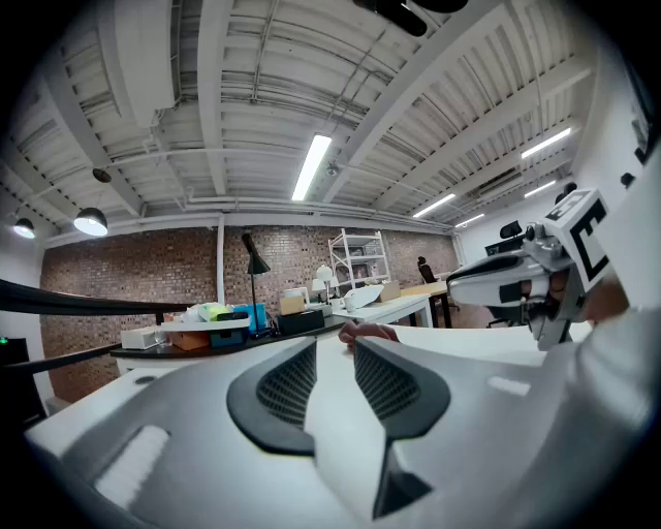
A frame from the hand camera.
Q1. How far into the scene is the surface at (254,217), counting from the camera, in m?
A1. The image puts the surface at (254,217) at a depth of 2.78m.

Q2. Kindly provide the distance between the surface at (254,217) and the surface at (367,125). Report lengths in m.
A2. The segment joining the surface at (254,217) and the surface at (367,125) has a length of 2.45m.

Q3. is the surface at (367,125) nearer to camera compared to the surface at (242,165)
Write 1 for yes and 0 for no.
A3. 1

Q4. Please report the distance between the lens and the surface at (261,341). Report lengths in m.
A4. The distance from the camera to the surface at (261,341) comes out to 0.57m.

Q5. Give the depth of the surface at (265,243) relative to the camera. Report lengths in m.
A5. Along the camera's viewing axis, the surface at (265,243) is 2.78m out.

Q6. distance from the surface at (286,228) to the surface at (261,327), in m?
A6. The direct distance between the surface at (286,228) and the surface at (261,327) works out to 2.49m.

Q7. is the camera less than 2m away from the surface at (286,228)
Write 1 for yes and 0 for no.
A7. 0

